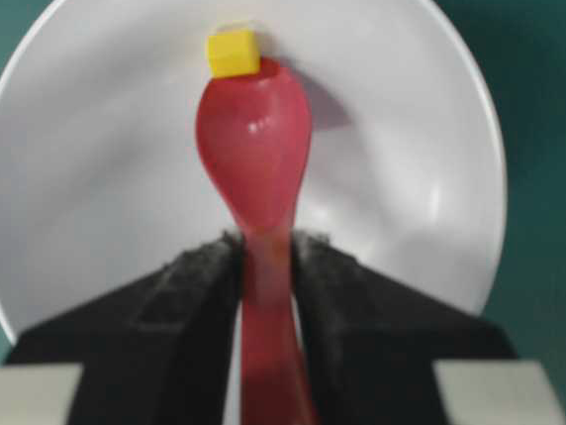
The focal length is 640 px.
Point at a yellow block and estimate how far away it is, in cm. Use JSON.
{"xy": [233, 53], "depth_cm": 19.2}
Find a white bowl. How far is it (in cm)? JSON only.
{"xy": [83, 170], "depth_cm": 20.4}
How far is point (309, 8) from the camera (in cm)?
18.2
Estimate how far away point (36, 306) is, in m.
0.19
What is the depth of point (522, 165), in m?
0.21
